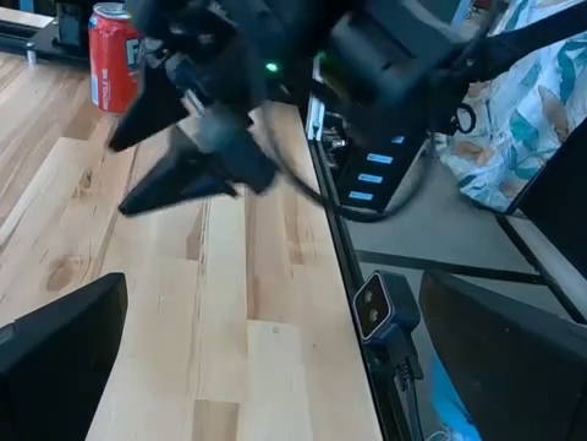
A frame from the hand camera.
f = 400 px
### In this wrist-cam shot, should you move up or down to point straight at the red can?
As shown by the wrist cam, the gripper reaches the red can in aim by moving up.

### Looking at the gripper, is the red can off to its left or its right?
With the gripper as reference, the red can sits to the left.

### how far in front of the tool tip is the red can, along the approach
The remaining forward travel before the fingers are even with the red can is 40.8 cm.

